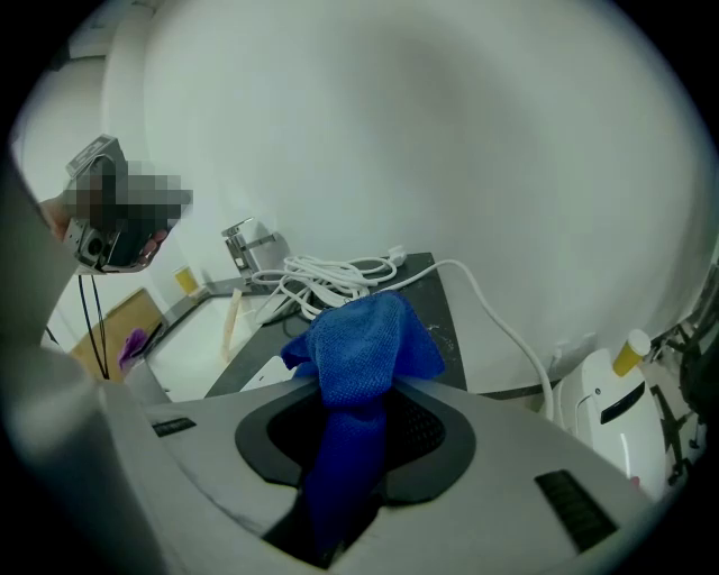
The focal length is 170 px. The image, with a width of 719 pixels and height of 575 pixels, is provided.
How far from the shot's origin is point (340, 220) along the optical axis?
1.321 feet

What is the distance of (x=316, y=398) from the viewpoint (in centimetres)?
7.5

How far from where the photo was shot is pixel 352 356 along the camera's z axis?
8.4cm

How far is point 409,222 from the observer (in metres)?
0.37

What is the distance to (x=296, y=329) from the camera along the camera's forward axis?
0.26 metres

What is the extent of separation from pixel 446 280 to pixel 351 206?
0.982 ft

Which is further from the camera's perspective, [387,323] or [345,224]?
[345,224]

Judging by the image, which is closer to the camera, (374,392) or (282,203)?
(374,392)

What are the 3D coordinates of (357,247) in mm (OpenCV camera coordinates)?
(-6, -105, 427)

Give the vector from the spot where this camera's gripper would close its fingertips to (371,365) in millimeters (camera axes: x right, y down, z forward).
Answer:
(13, -14, -25)

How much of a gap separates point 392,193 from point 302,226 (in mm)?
247

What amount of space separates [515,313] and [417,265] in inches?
15.37

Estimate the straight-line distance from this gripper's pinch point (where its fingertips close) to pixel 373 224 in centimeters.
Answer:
35.2

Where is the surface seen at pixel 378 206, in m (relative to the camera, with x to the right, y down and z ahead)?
(0.041, -0.190, 0.366)

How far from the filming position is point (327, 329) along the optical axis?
9.5 cm

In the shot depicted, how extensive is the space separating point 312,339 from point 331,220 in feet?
1.23

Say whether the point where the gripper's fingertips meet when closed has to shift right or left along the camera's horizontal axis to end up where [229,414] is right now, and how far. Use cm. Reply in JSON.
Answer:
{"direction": "left", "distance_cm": 4.3}

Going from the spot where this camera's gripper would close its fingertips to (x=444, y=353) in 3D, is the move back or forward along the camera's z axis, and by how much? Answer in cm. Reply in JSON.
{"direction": "forward", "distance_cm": 5.9}

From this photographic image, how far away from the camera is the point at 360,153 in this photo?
0.32 m

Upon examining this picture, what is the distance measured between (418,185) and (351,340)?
36.7 centimetres

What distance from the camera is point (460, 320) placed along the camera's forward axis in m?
0.45

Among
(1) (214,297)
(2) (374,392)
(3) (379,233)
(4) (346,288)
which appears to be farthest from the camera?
(1) (214,297)

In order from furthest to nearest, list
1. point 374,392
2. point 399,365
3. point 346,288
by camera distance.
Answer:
point 346,288 > point 399,365 > point 374,392

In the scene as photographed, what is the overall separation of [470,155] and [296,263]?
431mm

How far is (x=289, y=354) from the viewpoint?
11.5 cm

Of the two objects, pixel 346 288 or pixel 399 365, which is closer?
pixel 399 365

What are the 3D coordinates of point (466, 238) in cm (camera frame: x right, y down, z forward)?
(25.1, -11.8, 35.4)
